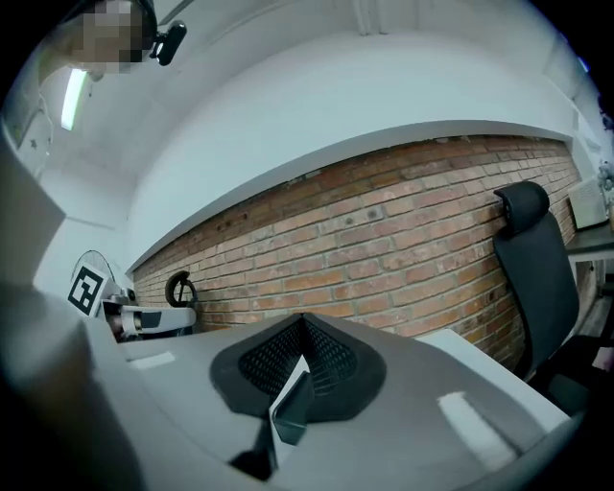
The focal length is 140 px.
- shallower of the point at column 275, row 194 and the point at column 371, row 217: point at column 371, row 217
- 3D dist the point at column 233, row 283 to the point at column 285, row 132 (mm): 684
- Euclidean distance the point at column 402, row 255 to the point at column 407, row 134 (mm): 428
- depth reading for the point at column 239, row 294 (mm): 603
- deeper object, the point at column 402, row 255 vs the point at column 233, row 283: point at column 233, row 283
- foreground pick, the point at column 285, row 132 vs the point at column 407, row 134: point at column 407, row 134
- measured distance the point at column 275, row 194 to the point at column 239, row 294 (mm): 482
